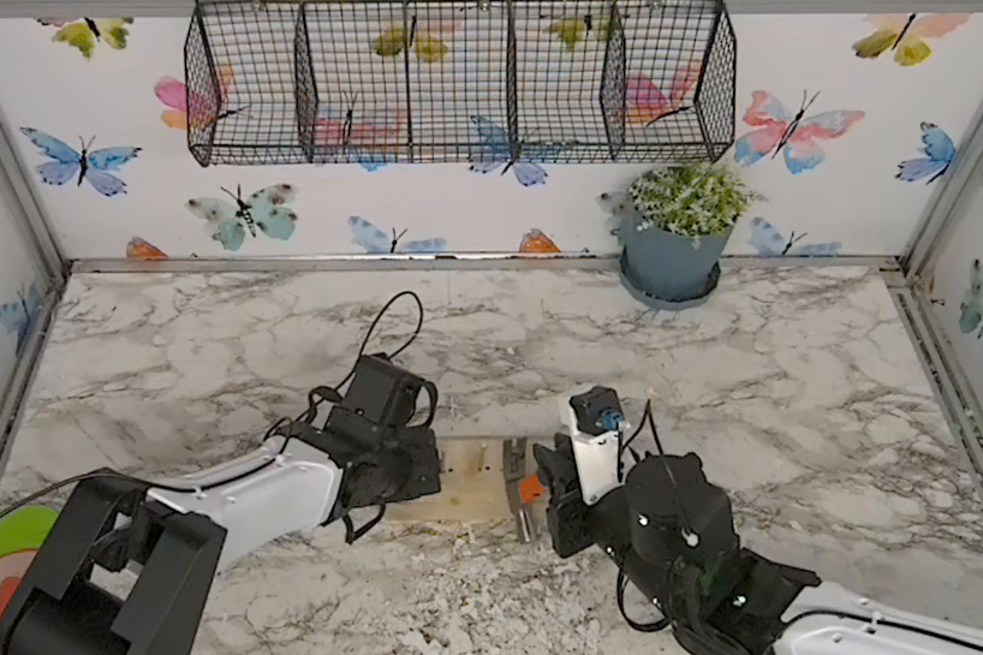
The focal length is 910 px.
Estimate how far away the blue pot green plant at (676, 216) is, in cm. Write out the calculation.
Physical size: about 14.0 cm
Endpoints: (623, 193), (729, 238)
Apparent size = sqrt((729 - 623)^2 + (238 - 193)^2) = 115 px
Distance = focal length * physical size / apparent size = 910 * 14.0 / 115 = 110.8 cm
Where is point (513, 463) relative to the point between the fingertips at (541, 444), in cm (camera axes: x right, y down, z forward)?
-1.5, 3.3, 12.7
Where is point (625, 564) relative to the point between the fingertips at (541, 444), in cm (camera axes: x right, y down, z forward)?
5.1, 7.9, -13.0
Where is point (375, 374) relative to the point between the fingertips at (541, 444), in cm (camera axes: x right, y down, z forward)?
-14.8, -6.5, -5.2
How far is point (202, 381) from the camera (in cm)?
111.7
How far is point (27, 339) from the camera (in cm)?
122.1
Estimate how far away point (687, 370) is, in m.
1.129
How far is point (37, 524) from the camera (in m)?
1.003
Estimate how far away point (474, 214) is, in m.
1.207
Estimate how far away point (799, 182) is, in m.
1.167
